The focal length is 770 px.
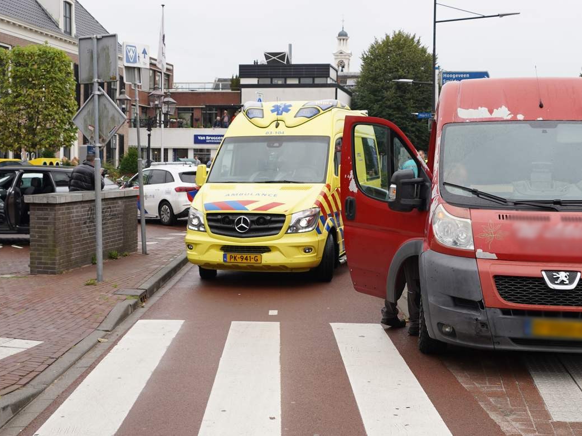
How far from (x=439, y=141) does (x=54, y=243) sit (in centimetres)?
633

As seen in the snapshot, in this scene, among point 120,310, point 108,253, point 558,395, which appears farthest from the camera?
point 108,253

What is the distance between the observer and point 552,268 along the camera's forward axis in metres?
5.56

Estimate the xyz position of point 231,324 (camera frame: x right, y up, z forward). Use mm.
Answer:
(-627, -1116, 8109)

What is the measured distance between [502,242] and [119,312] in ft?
14.3

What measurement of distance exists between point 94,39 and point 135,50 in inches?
614

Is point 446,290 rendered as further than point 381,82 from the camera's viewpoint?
No

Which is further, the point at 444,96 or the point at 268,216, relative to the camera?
the point at 268,216

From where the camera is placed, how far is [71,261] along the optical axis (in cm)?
1136

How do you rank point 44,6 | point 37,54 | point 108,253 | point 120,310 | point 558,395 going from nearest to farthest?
point 558,395 < point 120,310 < point 108,253 < point 37,54 < point 44,6

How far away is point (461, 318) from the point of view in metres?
5.75

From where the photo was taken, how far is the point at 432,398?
17.8ft

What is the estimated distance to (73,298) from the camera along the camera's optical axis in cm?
908

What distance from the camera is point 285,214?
10.1 meters

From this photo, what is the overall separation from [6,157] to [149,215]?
836 inches

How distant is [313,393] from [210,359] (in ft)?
4.32

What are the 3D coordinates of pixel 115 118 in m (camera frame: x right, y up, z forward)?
(-2.47, 1.40, 10.94)

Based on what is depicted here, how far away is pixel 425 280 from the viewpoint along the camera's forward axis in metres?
6.03

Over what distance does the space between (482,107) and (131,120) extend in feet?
147

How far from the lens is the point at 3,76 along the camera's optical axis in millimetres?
36304

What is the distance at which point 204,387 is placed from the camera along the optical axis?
574cm

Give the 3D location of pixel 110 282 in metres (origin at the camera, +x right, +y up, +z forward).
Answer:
(-2.37, -0.85, 10.19)

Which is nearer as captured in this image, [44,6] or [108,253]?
[108,253]
